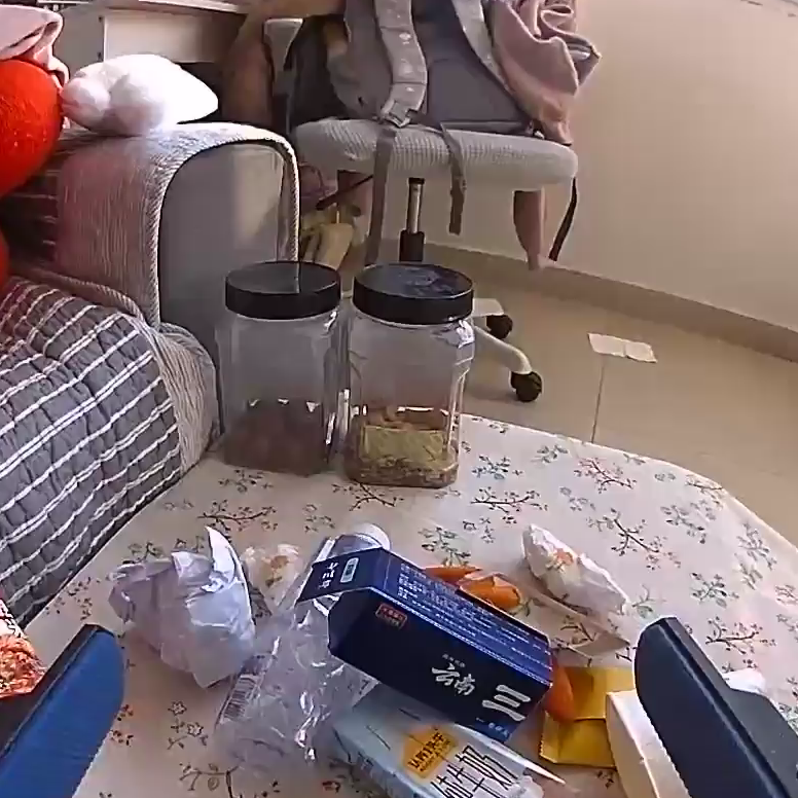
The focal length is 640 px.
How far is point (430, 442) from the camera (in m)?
0.51
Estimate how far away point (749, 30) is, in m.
1.21
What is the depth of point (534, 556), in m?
0.42
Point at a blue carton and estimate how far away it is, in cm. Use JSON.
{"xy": [446, 649], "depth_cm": 28.6}
